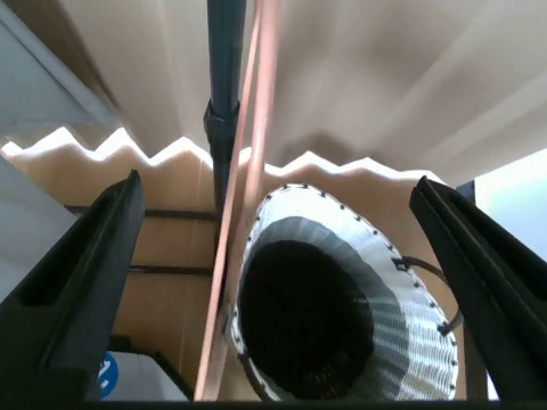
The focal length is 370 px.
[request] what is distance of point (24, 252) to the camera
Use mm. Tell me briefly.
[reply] Point (24, 252) is at a depth of 461 millimetres.
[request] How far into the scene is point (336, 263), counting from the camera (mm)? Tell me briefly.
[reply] The z-distance from the camera to point (336, 263) is 915 millimetres.
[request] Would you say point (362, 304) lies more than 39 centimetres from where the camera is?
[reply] Yes
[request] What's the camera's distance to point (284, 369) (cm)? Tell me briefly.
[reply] In camera coordinates, point (284, 369) has a depth of 94.7 centimetres.
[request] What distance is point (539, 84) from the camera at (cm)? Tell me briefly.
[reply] Point (539, 84) lies at roughly 66.9 centimetres from the camera.
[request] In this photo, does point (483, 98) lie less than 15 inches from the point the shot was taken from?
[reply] No
